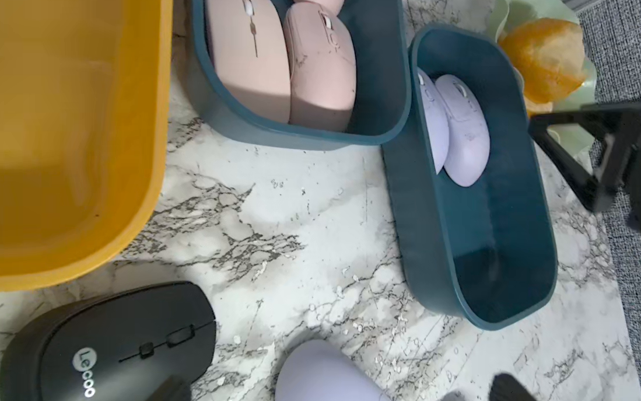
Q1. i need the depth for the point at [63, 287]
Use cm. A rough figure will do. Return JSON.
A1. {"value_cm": 21}

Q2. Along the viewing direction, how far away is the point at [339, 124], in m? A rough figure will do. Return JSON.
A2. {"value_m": 0.30}

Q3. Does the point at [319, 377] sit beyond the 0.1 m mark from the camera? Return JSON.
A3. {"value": true}

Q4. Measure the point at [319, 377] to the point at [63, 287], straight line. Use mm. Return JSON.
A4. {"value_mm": 154}

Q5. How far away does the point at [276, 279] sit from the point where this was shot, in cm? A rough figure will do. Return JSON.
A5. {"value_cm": 28}

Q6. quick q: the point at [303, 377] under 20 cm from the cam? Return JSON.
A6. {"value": false}

